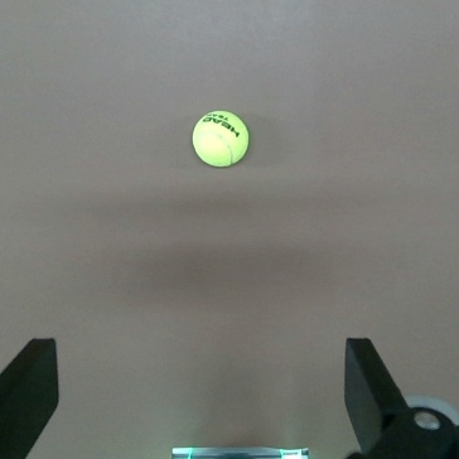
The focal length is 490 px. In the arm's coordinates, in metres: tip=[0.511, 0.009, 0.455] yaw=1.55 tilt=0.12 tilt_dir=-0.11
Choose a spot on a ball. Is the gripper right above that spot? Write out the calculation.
Ball: pixel (220, 139)
Where the gripper would land: (227, 144)
Gap right in the picture ≈ -0.008 m
Gap up in the picture ≈ 0.007 m
Picture right, in the arm's axes = (cos(yaw), sin(yaw)) = (cos(1.55), sin(1.55)) = (0.021, 1.000)
Picture up, in the arm's axes = (-sin(yaw), cos(yaw)) = (-1.000, 0.021)
Move = gap right * picture right + gap up * picture up = -0.008 * (0.021, 1.000) + 0.007 * (-1.000, 0.021) = (-0.007, -0.008) m
Goal = tip + move = (0.511, 0.009) + (-0.007, -0.008) = (0.504, 0.001) m
Distance to move = sqrt((-0.007)^2 + (-0.008)^2) = 0.011 m
Lined up (within 0.02 m)? 0.011 < 0.02, so yes
